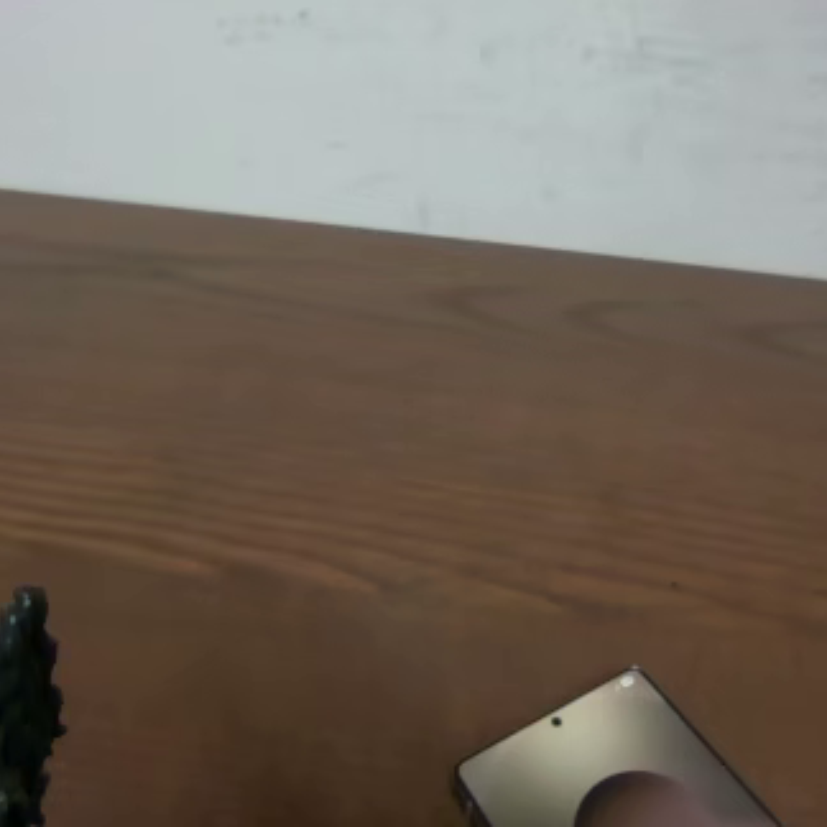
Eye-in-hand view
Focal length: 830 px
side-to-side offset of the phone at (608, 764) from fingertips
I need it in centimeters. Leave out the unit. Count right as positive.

3.8

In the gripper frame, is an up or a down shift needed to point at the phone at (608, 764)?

down

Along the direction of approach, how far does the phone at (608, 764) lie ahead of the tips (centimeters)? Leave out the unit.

10.5

